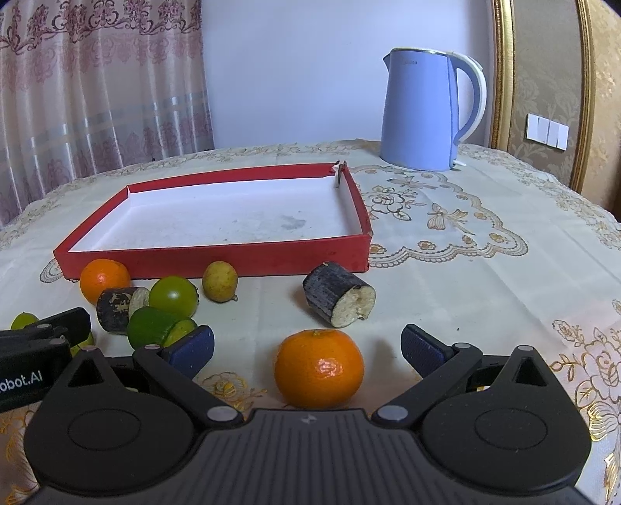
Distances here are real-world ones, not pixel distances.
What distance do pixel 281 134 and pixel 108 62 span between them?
807 mm

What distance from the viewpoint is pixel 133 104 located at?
2.807ft

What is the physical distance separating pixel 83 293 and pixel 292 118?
114.2cm

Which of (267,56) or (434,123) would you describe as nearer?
(434,123)

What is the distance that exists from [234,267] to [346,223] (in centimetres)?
13.3

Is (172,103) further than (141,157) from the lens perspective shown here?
Yes

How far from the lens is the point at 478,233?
0.956ft

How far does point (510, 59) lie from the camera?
1.918 ft

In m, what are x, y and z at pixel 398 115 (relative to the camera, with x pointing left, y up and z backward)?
(-0.162, 0.263, -0.466)

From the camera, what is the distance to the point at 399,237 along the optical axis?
0.28 metres

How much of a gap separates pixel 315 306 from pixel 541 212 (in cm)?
40.5

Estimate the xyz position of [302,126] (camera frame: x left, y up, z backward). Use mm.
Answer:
(28, 561, -1134)

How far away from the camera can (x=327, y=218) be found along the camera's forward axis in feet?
1.03

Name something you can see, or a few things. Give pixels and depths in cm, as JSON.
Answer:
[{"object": "dark-skinned stub", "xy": [338, 298], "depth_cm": 17.3}, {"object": "red tray", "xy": [216, 257], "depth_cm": 21.9}, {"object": "green fruit", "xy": [172, 296], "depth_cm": 18.0}, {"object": "green cut chunk", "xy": [160, 326], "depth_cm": 15.0}, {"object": "blue kettle", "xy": [425, 110], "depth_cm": 43.4}, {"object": "orange mandarin", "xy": [319, 367], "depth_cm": 12.2}]

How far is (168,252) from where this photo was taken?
0.21 metres

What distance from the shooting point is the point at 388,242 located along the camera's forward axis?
0.28m

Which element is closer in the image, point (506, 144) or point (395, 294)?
point (395, 294)

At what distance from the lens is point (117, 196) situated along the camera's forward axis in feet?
1.11
